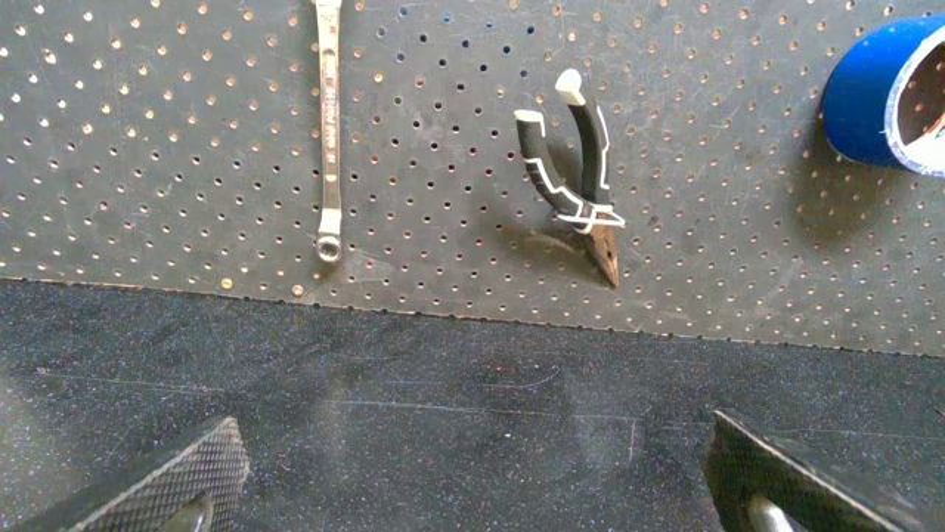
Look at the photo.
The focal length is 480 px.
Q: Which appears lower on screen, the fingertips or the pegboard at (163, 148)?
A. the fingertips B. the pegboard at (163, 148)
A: A
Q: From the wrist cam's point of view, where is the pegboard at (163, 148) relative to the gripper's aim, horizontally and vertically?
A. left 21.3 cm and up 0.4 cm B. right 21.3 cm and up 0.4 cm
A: A
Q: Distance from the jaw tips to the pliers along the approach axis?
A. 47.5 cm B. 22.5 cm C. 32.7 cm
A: B
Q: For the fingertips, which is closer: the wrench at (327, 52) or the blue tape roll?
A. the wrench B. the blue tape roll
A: A
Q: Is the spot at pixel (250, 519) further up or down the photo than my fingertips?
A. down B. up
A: A
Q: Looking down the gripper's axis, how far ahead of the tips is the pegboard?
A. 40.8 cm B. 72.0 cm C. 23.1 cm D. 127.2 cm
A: C
